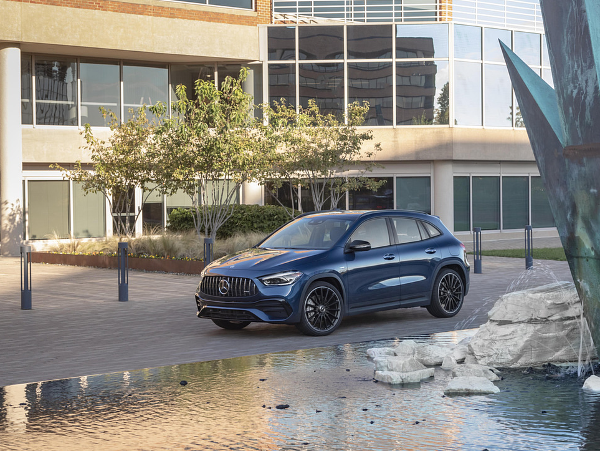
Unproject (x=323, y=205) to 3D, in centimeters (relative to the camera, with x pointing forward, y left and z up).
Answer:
(3345, -91, 79)

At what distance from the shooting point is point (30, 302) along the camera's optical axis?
47.2 ft

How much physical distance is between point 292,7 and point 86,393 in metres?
28.3

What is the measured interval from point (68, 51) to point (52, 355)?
23036mm

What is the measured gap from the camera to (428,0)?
3854 cm

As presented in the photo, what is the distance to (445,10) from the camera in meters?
34.9

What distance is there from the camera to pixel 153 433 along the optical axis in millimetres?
6215

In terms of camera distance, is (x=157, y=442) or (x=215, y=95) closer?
(x=157, y=442)

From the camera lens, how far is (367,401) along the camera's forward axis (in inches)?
284

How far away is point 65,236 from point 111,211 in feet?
22.4

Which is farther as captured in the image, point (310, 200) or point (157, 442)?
point (310, 200)

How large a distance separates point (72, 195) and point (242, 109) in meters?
12.2

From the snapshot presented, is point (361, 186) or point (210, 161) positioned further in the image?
point (361, 186)

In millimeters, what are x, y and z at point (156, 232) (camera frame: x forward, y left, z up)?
(25633, 4332, -226)

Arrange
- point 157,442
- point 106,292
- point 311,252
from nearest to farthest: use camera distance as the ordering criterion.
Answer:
point 157,442, point 311,252, point 106,292

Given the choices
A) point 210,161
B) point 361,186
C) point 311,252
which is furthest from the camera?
point 361,186

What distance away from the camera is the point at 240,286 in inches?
433

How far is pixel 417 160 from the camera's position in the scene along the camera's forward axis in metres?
33.4

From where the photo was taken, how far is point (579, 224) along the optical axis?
297 inches

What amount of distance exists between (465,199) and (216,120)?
16193 millimetres

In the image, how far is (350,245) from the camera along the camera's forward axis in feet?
38.5

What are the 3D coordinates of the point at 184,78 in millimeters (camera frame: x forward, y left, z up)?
(33934, 4611, 5856)

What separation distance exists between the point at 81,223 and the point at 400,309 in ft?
65.8
